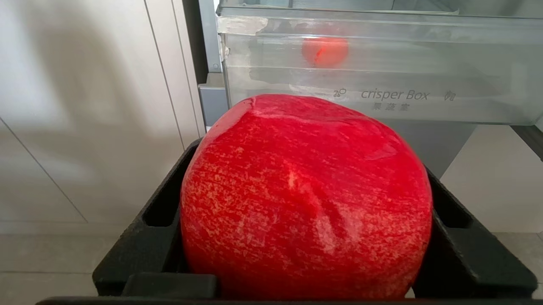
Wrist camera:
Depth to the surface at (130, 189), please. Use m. About 0.917m from the camera.
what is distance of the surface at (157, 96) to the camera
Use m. The camera is 0.658m from the surface at (157, 96).
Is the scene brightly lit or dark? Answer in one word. Bright
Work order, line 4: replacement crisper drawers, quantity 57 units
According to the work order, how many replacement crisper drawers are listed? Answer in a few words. 57 units
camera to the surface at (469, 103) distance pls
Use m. The camera is 0.378m from the surface at (469, 103).
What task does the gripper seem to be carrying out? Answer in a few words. Moving a red fruit at a fridge
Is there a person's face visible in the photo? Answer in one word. No
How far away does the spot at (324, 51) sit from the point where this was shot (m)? That's 0.327m.
